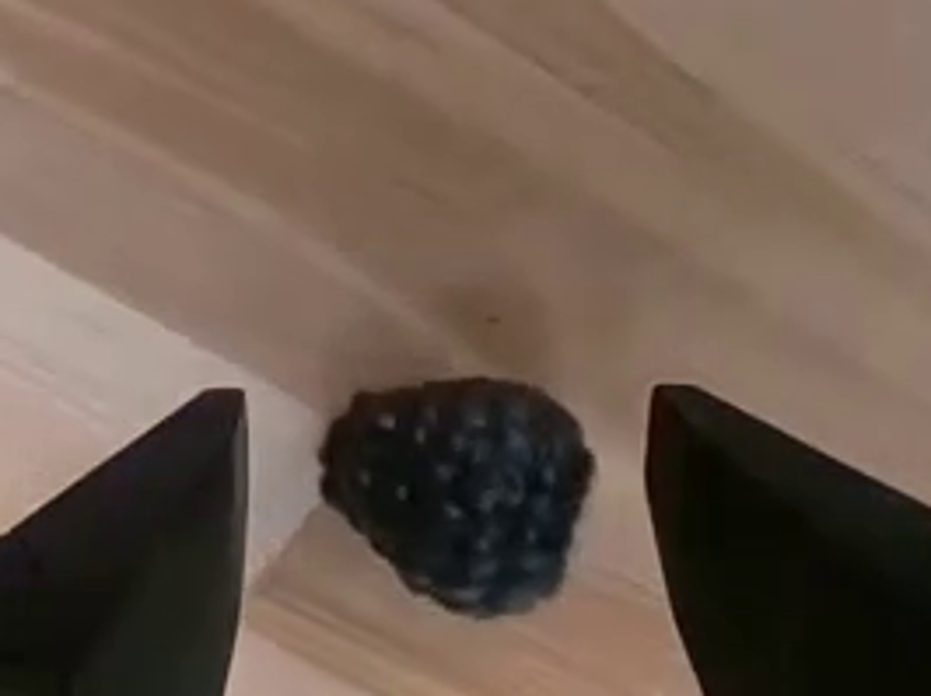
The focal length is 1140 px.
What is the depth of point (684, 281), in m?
0.116
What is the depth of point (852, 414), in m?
0.122
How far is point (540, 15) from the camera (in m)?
0.106
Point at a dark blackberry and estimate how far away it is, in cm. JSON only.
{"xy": [460, 498], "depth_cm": 11.5}
